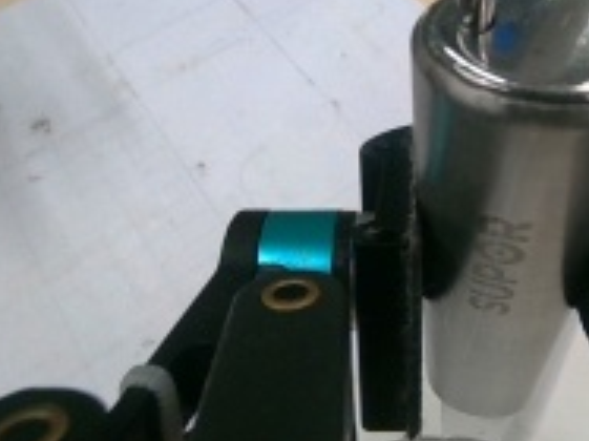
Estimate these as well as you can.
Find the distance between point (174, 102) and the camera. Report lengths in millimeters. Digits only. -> 610
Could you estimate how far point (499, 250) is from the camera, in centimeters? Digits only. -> 8.5
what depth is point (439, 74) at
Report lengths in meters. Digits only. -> 0.071
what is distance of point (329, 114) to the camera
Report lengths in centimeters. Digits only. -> 56.8
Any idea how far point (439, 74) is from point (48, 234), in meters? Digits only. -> 0.533
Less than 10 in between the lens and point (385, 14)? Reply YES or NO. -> NO.
